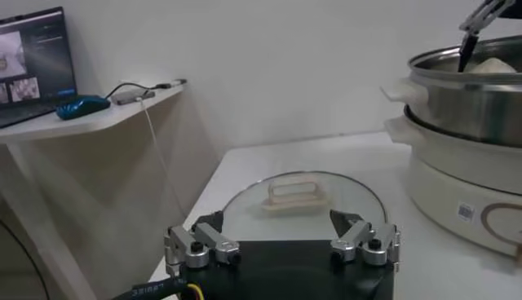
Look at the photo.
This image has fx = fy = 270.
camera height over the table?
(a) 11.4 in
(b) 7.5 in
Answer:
a
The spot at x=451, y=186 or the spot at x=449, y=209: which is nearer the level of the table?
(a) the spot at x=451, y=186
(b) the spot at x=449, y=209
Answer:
b
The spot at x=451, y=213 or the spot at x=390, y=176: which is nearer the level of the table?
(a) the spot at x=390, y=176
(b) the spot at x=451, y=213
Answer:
a
